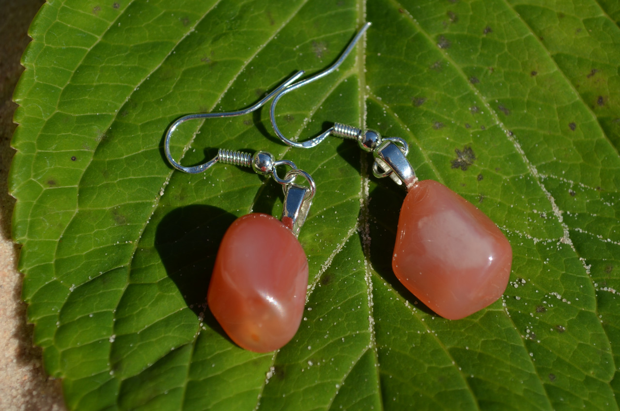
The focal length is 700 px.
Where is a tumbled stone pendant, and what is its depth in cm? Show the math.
Position in the image: (259, 283)
Edges: (259, 213), (259, 351)
Size in the image = 351 - 213 = 138 px
Actual size ~ 1.7 cm
Distance = focal length * actual size / size in the image = 700 * 1.7 / 138 = 8.6 cm
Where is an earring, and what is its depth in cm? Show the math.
Position in the image: (428, 224)
Edges: (309, 77), (490, 301)
Size in the image = sqrt((490 - 309)**2 + (301 - 77)**2) = 288 px
Actual size ~ 3.6 cm
Distance = focal length * actual size / size in the image = 700 * 3.6 / 288 = 8.8 cm
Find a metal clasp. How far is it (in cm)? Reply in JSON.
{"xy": [297, 201], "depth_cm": 9.1}
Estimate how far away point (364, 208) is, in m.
0.10
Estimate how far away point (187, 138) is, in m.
0.10
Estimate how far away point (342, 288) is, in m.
0.09
